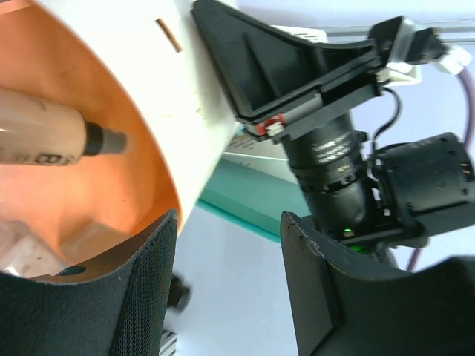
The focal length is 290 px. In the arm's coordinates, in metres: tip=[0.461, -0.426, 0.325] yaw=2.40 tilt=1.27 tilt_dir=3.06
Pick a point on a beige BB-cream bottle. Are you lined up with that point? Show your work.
Beige BB-cream bottle: pixel (43, 133)
Going straight down, the gripper lands at: (62, 190)
Gap right in the picture ≈ -0.025 m
Gap up in the picture ≈ 0.041 m
Picture right, in the arm's axes = (cos(yaw), sin(yaw)) = (cos(2.40), sin(2.40)) = (-0.737, 0.675)
Picture up, in the arm's axes = (-sin(yaw), cos(yaw)) = (-0.675, -0.737)
Move = gap right × picture right + gap up × picture up = -0.025 × (-0.737, 0.675) + 0.041 × (-0.675, -0.737) = (-0.009, -0.047) m
Goal = tip + move = (0.461, -0.426) + (-0.009, -0.047) = (0.452, -0.473) m
Distance to move = √((-0.009)² + (-0.047)²) = 0.048 m
Lined up (within 0.02 m)? 0.048 ≥ 0.02, so no
